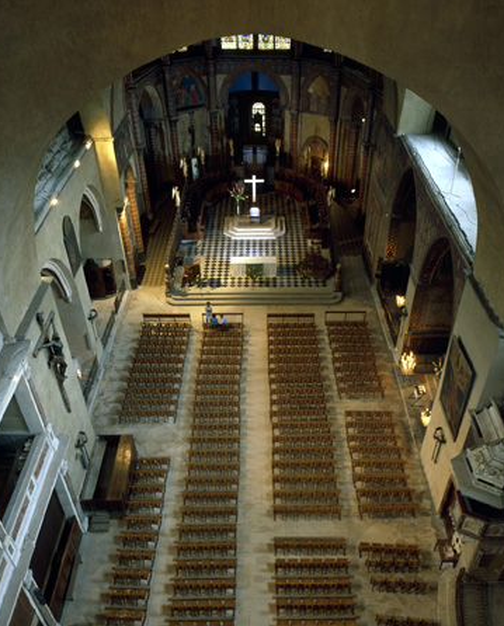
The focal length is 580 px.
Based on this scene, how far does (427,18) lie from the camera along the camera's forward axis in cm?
984

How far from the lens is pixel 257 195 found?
95.0 ft

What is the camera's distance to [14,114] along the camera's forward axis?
33.3 feet

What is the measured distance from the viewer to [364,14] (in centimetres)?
1039

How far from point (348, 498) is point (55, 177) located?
11.9m

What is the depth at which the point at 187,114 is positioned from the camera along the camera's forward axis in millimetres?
28928

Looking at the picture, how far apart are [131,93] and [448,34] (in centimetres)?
1600

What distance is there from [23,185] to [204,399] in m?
9.18

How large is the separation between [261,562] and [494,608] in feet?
17.3

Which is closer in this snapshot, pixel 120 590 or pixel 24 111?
pixel 24 111

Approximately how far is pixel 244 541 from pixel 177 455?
3.37m

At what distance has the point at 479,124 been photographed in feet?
32.4

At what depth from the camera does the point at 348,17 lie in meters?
10.6

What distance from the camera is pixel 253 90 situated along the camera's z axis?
30.3 meters

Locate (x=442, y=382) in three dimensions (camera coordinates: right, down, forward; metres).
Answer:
(4.77, 1.75, 14.33)

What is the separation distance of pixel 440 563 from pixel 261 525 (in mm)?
4375

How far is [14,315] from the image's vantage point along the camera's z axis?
11.3 metres

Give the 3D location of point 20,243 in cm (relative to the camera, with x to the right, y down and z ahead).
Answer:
(-455, -135, 1145)

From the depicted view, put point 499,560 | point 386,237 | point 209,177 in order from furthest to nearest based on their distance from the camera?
1. point 209,177
2. point 386,237
3. point 499,560

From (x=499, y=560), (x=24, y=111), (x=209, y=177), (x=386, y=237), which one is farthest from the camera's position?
(x=209, y=177)

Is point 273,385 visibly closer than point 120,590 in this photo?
No

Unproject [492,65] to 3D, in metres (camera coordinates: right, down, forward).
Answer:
(3.82, -3.92, 9.49)
